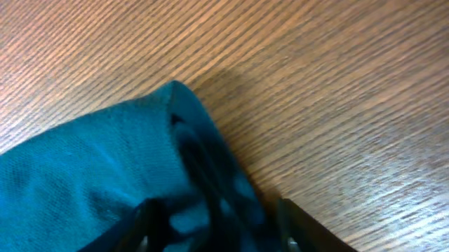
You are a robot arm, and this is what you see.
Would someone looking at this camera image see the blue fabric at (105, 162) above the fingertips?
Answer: Yes
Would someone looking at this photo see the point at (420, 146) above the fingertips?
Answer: Yes
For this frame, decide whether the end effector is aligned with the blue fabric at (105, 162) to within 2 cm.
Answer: No
